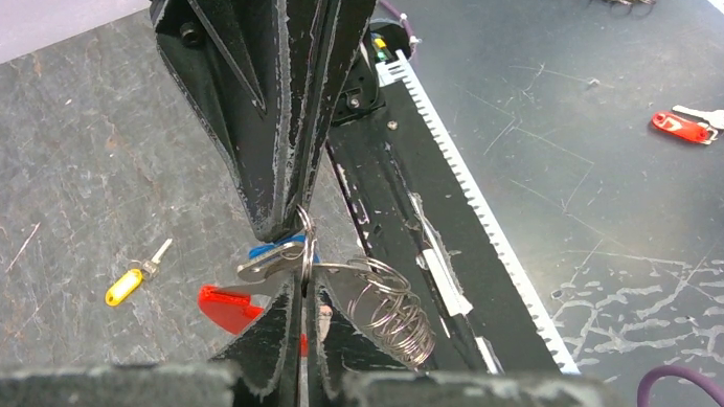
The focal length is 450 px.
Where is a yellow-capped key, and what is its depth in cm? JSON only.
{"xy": [129, 281], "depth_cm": 49.0}
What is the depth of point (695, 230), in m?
0.403
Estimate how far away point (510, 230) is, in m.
0.438
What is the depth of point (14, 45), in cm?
75.2
